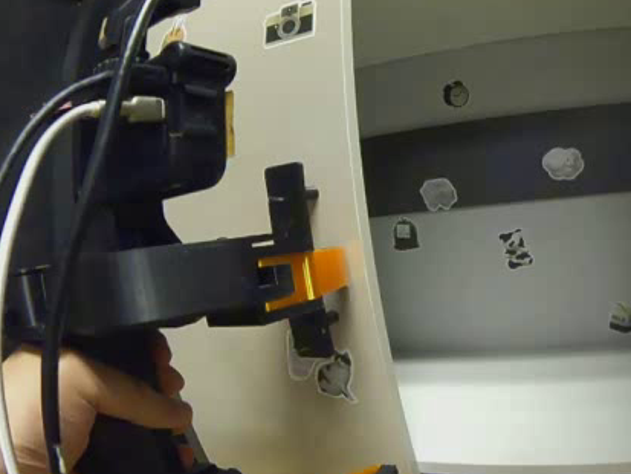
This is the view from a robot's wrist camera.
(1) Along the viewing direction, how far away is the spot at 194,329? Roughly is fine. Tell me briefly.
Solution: The spot at 194,329 is at a depth of 46 cm.
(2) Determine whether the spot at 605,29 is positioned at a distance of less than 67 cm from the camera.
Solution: Yep.
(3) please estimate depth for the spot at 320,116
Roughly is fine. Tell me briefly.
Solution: The spot at 320,116 has a depth from the camera of 35 cm.
